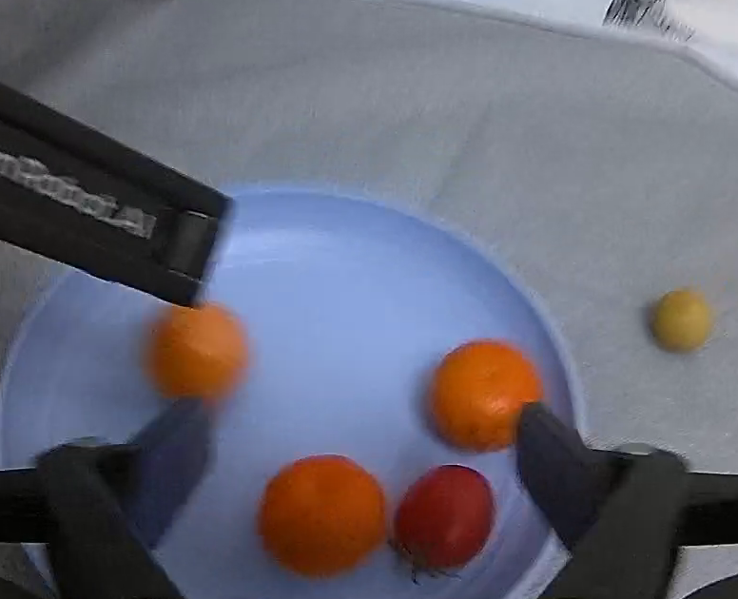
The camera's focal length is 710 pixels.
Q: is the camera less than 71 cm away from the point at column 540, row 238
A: Yep.
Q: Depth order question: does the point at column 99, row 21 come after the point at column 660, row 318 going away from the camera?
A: Yep.
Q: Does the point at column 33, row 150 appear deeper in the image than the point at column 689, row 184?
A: Nope.
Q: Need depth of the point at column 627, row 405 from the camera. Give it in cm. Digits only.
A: 26.2
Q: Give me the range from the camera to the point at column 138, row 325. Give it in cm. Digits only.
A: 26.0
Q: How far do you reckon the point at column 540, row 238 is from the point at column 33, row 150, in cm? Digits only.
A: 25.2
